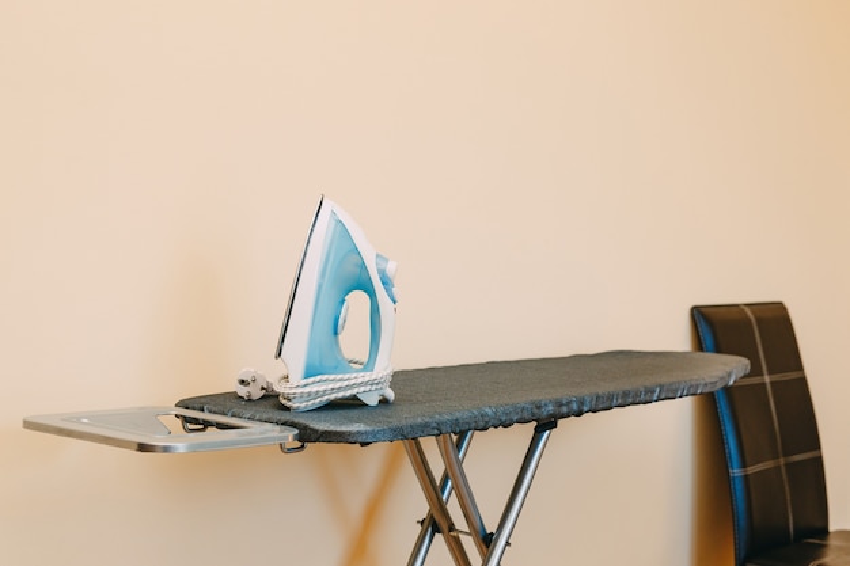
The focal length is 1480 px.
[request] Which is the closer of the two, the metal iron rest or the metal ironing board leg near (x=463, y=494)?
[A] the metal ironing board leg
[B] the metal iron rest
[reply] B
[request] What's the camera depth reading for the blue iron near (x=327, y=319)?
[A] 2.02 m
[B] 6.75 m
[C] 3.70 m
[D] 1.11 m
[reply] A
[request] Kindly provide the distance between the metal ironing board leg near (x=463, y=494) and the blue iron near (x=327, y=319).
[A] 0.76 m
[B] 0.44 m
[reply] B
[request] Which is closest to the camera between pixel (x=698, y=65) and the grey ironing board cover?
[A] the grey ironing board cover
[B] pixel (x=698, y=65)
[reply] A
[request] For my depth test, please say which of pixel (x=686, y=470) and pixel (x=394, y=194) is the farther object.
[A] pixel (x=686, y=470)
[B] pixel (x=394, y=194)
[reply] A
